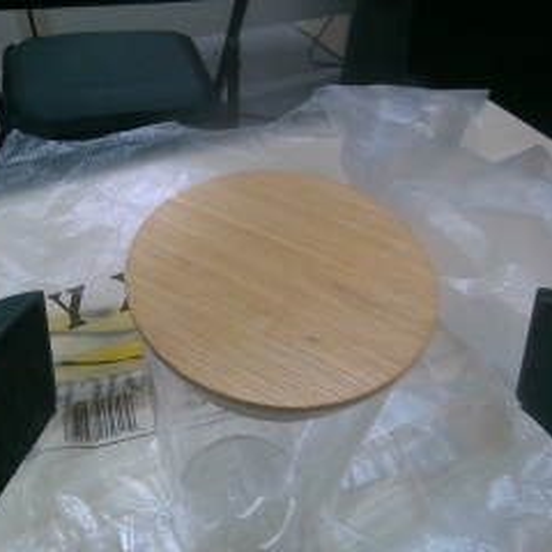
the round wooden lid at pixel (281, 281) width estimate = 6.6 cm
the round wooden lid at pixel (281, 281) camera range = 10.7 cm
